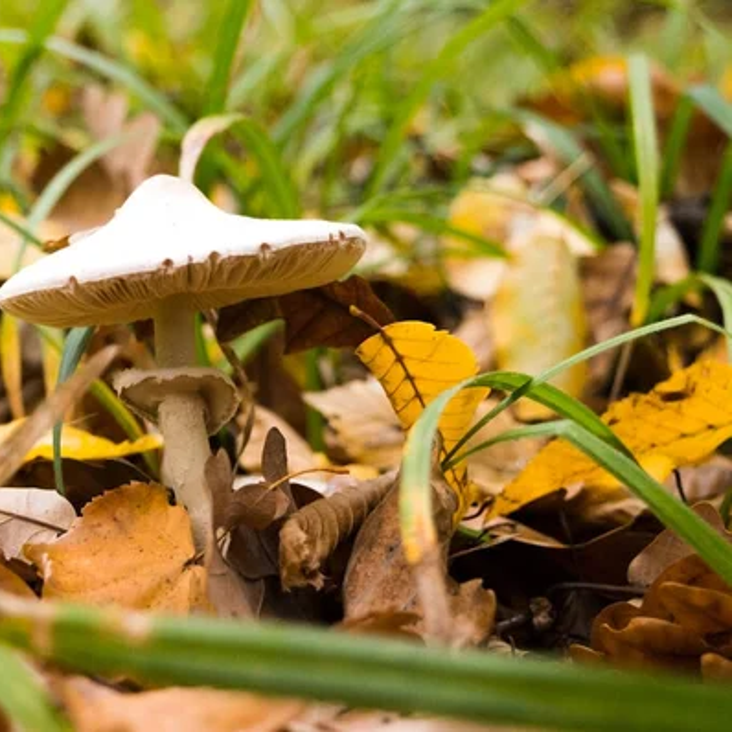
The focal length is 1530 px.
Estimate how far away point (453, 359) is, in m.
0.370
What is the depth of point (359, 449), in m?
0.465
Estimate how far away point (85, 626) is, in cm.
25.2
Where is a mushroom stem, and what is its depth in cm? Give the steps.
Location: (184, 423)
Edge pixels: (168, 302), (199, 550)
Span in pixels = √((199 - 168)² + (550 - 302)²) = 250 px
Physical span ≈ 6.2 cm
Depth = focal length × physical span / span in pixels = 1530 × 6.2 / 250 = 37.9 cm
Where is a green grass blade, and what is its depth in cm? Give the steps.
Location: (644, 181)
Edge pixels: (640, 56), (646, 317)
Span in pixels = √((646 - 640)² + (317 - 56)²) = 261 px
Physical span ≈ 8.3 cm
Depth = focal length × physical span / span in pixels = 1530 × 8.3 / 261 = 48.7 cm
